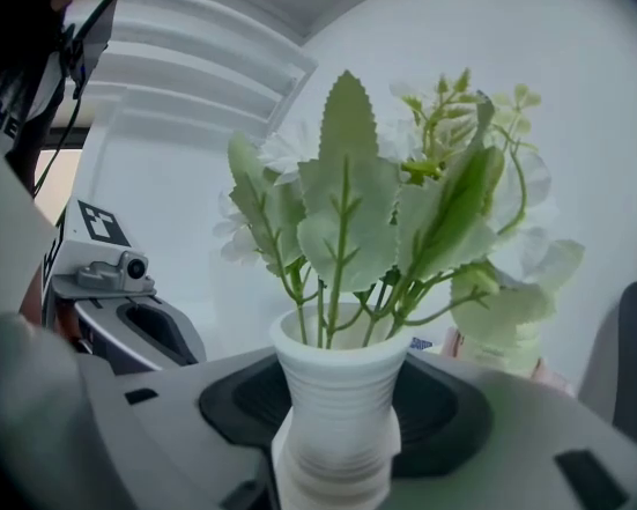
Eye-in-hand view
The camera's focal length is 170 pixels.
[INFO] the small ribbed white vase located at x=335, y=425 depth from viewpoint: 6.4 cm
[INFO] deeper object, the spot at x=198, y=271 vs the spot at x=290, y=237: The spot at x=198, y=271
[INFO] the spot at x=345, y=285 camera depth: 6.8 cm
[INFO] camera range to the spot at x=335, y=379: 5.7 cm
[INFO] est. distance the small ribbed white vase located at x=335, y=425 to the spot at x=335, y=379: 3.6 cm
